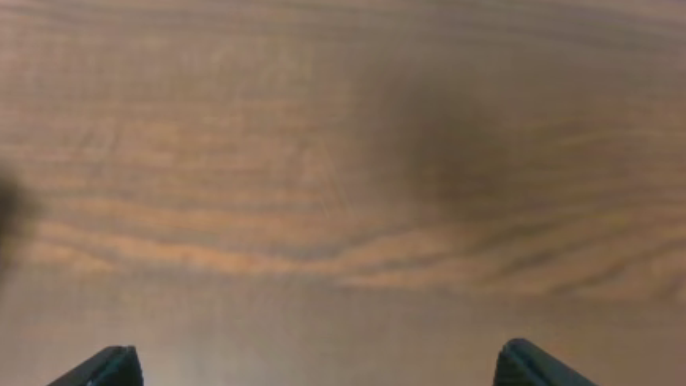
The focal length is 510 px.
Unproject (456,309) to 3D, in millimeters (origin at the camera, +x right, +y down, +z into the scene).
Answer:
(73, 76, 338)

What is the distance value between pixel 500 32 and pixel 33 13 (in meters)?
0.378

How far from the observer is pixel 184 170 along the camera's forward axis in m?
0.366

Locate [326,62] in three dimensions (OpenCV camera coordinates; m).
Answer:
(-0.013, -0.101, 0.397)

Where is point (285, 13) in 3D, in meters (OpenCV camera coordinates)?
(-0.047, -0.144, 0.411)

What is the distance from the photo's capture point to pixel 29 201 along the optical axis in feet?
1.170

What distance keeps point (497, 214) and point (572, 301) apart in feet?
0.241

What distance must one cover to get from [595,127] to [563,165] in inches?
1.59

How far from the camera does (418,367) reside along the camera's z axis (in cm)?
32.6

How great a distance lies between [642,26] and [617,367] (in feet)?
0.858

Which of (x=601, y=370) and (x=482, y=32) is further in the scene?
(x=482, y=32)

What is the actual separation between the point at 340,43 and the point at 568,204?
20.5cm

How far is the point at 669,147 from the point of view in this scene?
0.378 meters

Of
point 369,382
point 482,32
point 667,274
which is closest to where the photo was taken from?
point 369,382

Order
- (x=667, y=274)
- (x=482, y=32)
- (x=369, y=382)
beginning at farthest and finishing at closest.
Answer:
(x=482, y=32) > (x=667, y=274) > (x=369, y=382)

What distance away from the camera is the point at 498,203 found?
36.2 cm

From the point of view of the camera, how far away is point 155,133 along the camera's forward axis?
375 mm

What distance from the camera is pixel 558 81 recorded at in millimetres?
395

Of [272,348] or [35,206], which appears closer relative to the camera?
[272,348]

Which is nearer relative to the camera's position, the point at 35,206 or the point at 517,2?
the point at 35,206

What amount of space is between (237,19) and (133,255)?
0.202 metres

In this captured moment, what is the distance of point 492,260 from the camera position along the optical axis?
13.75 inches

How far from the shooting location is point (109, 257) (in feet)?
1.132
